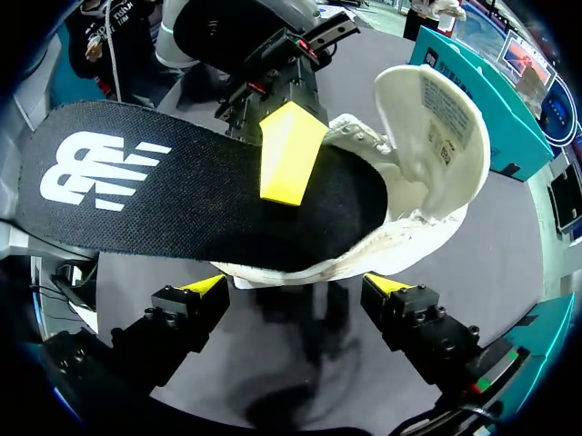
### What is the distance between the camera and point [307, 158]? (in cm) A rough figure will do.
8 cm.

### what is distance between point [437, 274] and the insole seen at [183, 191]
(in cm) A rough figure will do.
26 cm.

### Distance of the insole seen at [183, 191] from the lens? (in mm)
64 mm.

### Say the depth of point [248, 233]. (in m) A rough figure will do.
0.08 m.

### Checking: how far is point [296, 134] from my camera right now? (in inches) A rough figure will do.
3 in.

